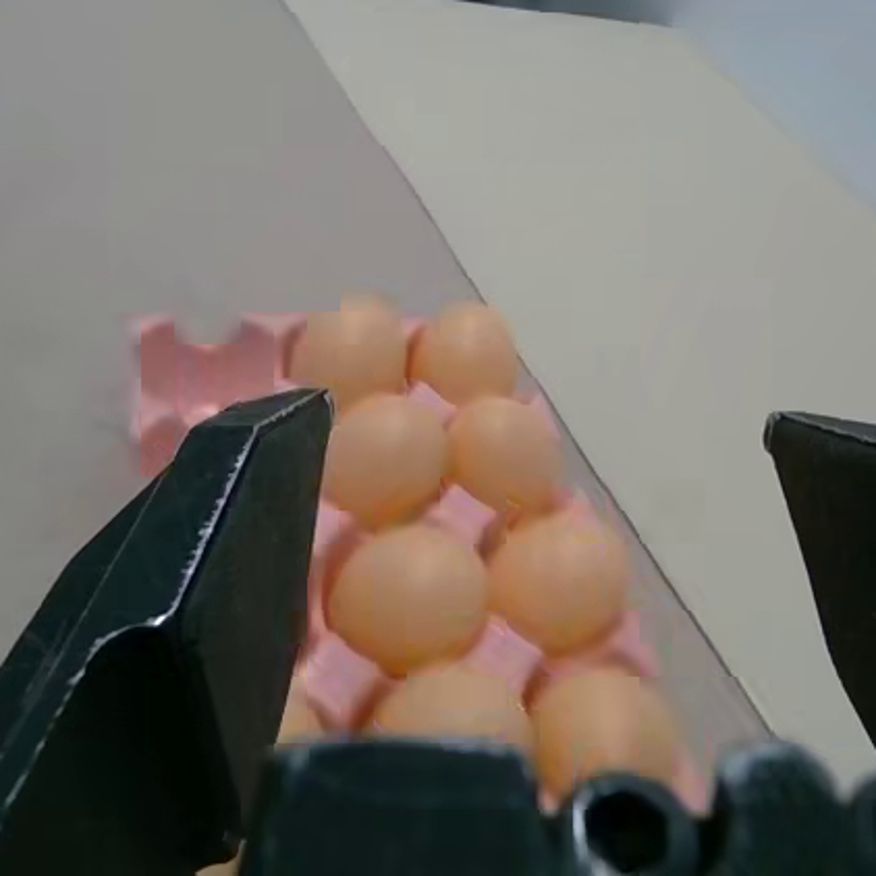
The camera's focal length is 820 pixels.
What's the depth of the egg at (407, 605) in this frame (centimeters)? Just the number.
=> 20.9
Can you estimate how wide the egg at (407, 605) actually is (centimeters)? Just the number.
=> 4.0
